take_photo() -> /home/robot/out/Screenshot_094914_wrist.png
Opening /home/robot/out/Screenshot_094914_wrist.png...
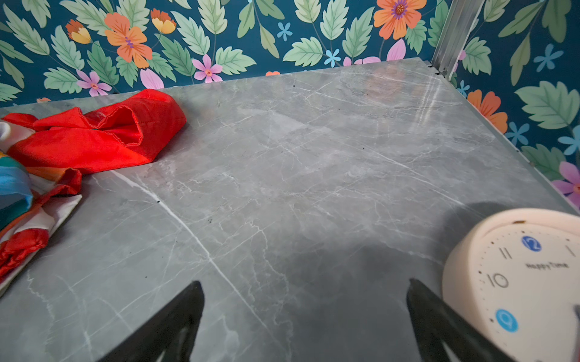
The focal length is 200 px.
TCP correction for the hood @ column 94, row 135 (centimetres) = 24.6 to the left, then 2.1 up
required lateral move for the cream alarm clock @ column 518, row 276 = right
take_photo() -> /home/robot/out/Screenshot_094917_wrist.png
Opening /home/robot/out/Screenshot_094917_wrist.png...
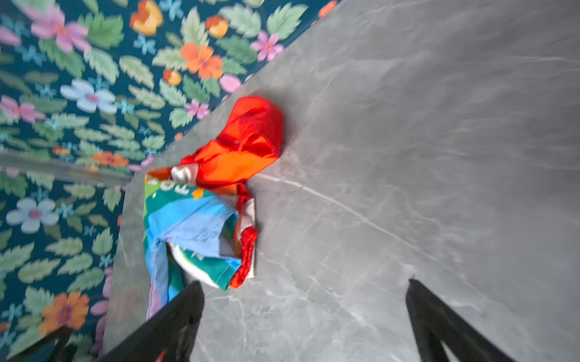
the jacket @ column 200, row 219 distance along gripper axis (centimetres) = 19.7
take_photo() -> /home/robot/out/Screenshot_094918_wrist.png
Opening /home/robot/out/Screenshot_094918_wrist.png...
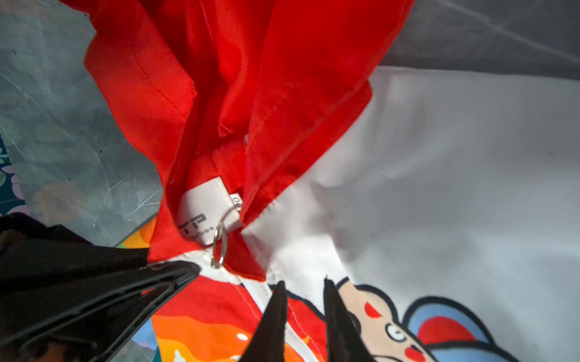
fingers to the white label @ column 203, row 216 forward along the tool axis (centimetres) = 2.3
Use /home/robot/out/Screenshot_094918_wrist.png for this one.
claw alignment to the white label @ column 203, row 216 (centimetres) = 4.9 to the left, then 2.4 up
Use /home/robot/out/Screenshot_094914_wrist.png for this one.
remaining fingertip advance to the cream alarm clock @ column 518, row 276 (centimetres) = 2.8
